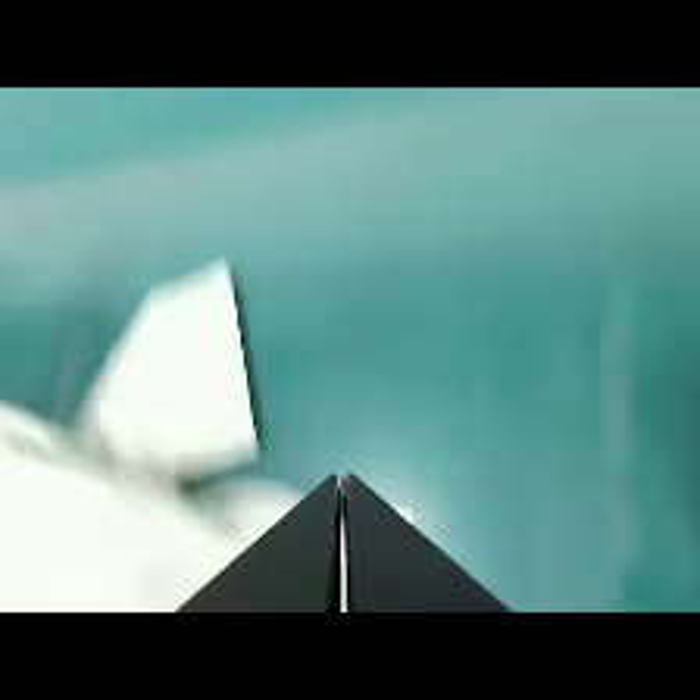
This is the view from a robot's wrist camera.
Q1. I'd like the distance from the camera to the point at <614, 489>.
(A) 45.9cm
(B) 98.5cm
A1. A

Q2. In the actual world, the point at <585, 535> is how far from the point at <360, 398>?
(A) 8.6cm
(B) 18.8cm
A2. B

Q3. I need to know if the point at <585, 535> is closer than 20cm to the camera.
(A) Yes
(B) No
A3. B

